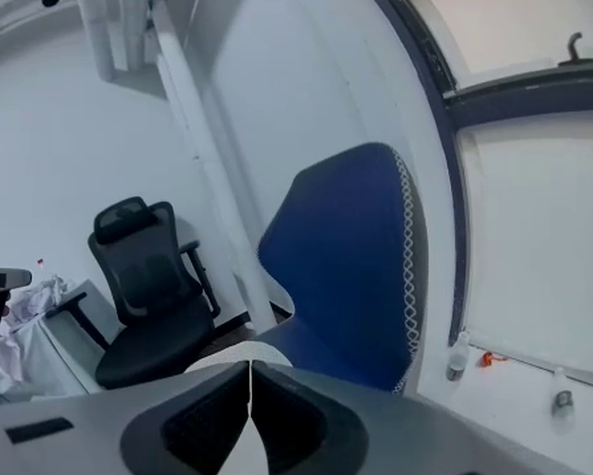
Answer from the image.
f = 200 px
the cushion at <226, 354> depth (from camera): 43.5 cm
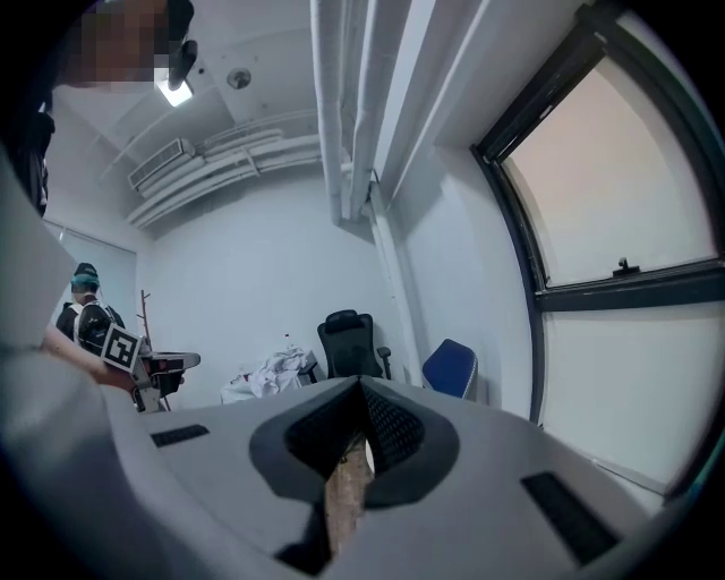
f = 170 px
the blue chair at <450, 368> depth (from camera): 65.8 cm
